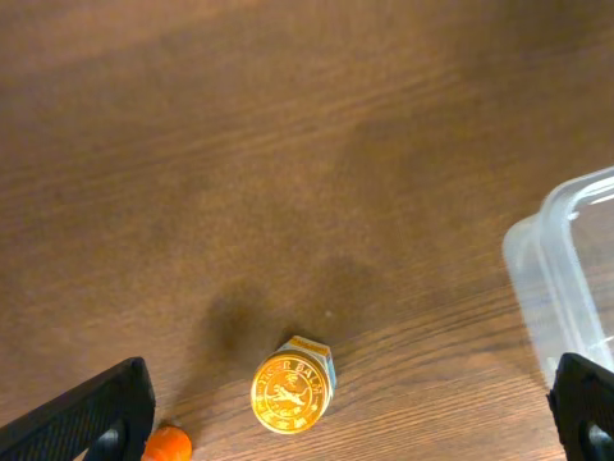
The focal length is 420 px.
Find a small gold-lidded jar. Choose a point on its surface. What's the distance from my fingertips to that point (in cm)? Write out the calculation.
Where the fingertips would meet: pixel (353, 378), depth ≈ 9.5 cm
Small gold-lidded jar: pixel (294, 379), depth ≈ 20.7 cm
Forward = object depth − fingertip depth = 20.7 − 9.5 = 11.2 cm
Right of the fingertips ≈ -3.0 cm
Down from the fingertips ≈ 4.0 cm
Straight-line distance = √(forward² + right² + down²) = √(11.2² + (-3.0)² + 4.0²) = 12.3 cm
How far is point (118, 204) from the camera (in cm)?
27.8
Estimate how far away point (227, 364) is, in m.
0.263
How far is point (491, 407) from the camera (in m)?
0.252
